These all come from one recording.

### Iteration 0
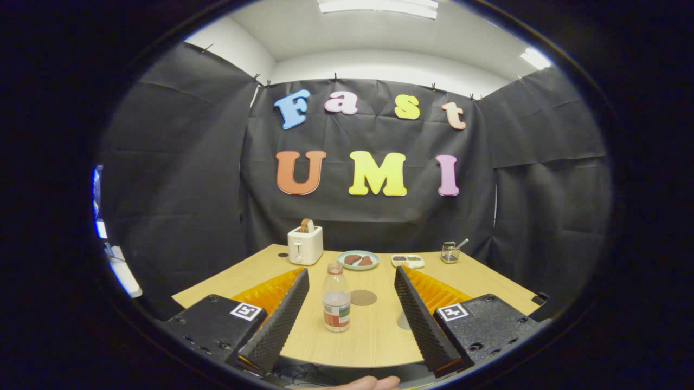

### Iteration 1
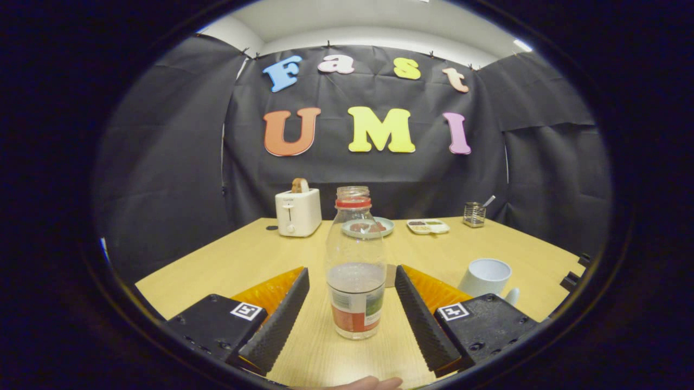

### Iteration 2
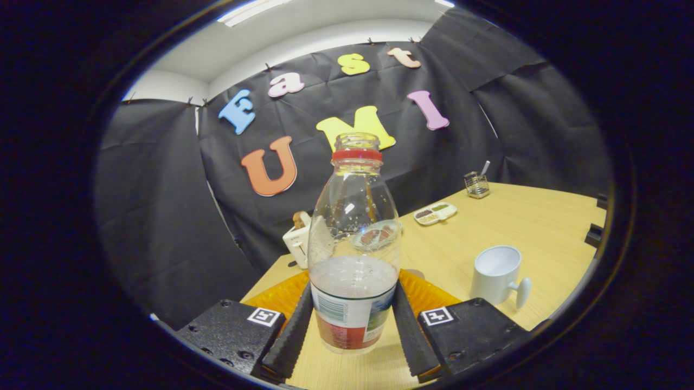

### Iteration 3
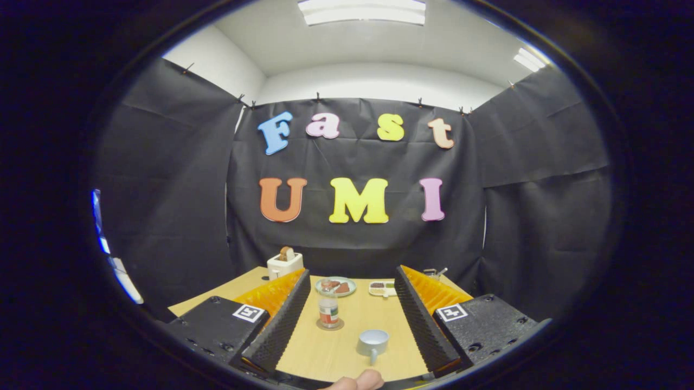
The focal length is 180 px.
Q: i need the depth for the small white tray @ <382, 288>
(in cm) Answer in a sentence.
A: In camera coordinates, the small white tray @ <382, 288> has a depth of 75.9 cm.
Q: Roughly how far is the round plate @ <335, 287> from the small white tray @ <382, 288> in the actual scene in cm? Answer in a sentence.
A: Measured in 3D, the distance from the round plate @ <335, 287> to the small white tray @ <382, 288> is 22.6 cm.
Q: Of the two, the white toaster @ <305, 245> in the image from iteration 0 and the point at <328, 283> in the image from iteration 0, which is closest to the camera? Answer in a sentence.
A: Depth-wise, of the white toaster @ <305, 245> in the image from iteration 0 and the point at <328, 283> in the image from iteration 0, the nearer is the point at <328, 283> in the image from iteration 0.
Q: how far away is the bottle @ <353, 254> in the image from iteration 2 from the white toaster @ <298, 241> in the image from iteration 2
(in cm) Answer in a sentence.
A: Taking depth into account, the white toaster @ <298, 241> in the image from iteration 2 and the bottle @ <353, 254> in the image from iteration 2 are 53.9 cm apart.
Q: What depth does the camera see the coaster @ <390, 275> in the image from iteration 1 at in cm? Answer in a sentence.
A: The camera sees the coaster @ <390, 275> in the image from iteration 1 at a depth of 34.1 cm.
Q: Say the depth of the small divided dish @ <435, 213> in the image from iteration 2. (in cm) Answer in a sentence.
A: The small divided dish @ <435, 213> in the image from iteration 2 sits 65.8 cm from the camera.
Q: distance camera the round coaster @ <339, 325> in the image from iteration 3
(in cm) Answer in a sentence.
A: In camera coordinates, the round coaster @ <339, 325> in the image from iteration 3 has a depth of 46.4 cm.
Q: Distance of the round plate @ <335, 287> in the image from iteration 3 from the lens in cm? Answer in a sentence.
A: The z-distance from the camera to the round plate @ <335, 287> in the image from iteration 3 is 76.0 cm.
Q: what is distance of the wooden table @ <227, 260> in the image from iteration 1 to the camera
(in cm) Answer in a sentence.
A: The distance between the lens and the wooden table @ <227, 260> in the image from iteration 1 is 37.1 cm.
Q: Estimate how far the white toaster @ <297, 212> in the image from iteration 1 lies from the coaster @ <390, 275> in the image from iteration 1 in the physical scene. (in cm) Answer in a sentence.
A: The straight-line distance between the coaster @ <390, 275> in the image from iteration 1 and the white toaster @ <297, 212> in the image from iteration 1 is 37.4 cm.
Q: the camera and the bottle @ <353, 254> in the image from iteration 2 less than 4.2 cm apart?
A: no
